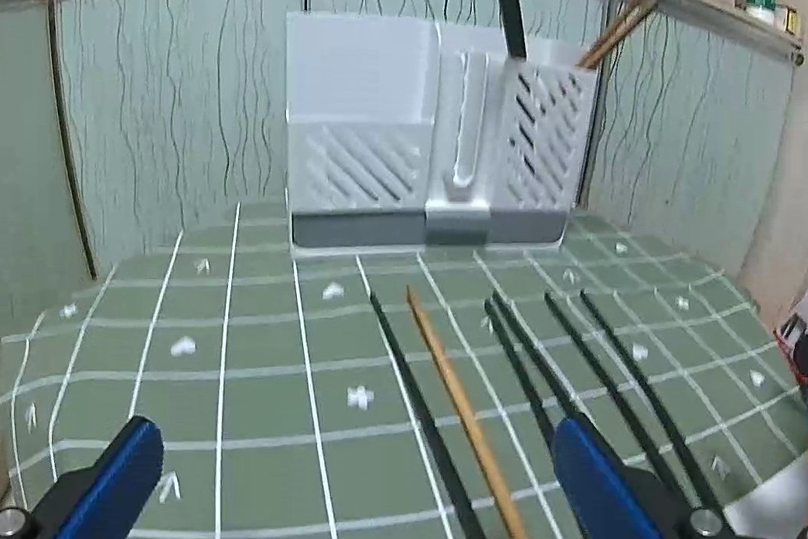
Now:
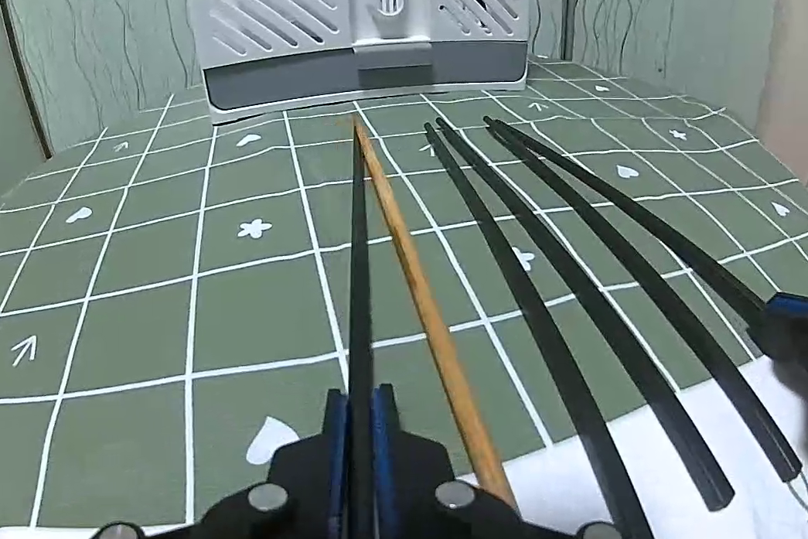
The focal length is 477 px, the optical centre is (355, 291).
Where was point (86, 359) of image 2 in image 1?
[232, 501]
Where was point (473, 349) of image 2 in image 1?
[530, 512]
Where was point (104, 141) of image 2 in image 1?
[182, 254]
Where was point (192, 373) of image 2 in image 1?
[334, 525]
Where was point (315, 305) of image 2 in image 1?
[419, 471]
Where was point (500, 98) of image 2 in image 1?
[541, 264]
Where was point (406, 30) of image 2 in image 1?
[471, 197]
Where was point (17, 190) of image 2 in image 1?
[102, 295]
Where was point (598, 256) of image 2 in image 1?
[620, 435]
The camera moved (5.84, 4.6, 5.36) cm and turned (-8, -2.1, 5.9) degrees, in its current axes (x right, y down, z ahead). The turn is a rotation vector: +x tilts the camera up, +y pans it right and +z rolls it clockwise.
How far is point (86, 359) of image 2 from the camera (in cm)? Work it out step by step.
In image 1: (232, 501)
Lens distortion: too large to triangulate
Estimated depth ≈ 14.8 cm
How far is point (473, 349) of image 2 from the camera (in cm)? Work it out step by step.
In image 1: (530, 512)
Lens distortion: too large to triangulate
Estimated depth ≈ 14.4 cm
